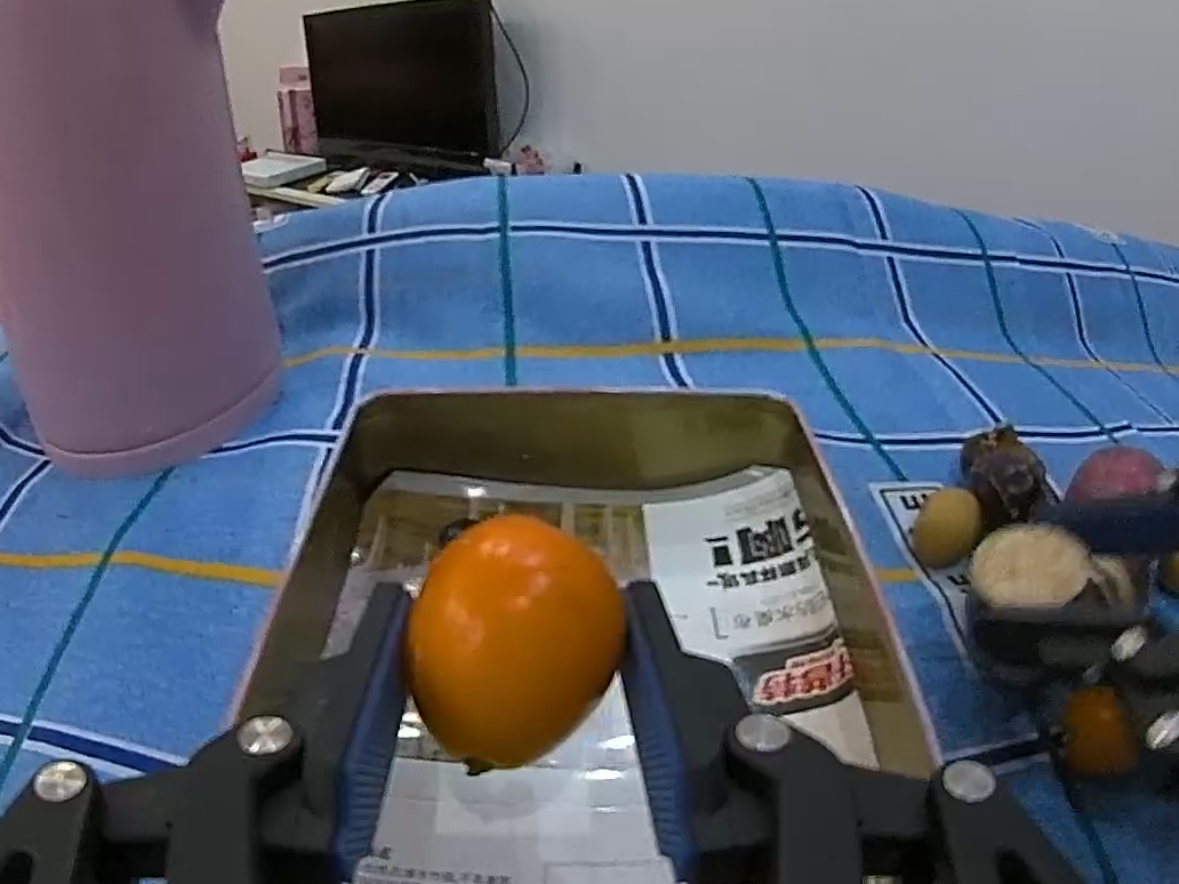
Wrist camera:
If I poke the right side of the tall pink plastic kettle, as seen in the image, does it move closer to the round orange fruit at [512, 643]? Return JSON. -> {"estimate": "no"}
Would the tall pink plastic kettle be cut away before the middle if you cropped the photo bit by bit from its right side? Return JSON. -> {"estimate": "no"}
If a waterline drawn on the image rose steadily from its bottom edge, which of the tall pink plastic kettle or the round orange fruit at [512, 643] would it reach first? Return JSON. -> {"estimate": "the round orange fruit"}
Would a stick that only spans the distance from the camera to the tall pink plastic kettle be long enough to touch the round orange fruit at [512, 643] from the camera? Return JSON. -> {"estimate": "yes"}
If a photographer sorted just the tall pink plastic kettle and the round orange fruit at [512, 643] into near and far layers, would the tall pink plastic kettle go in the foreground or the background? Return JSON. -> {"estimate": "the background"}
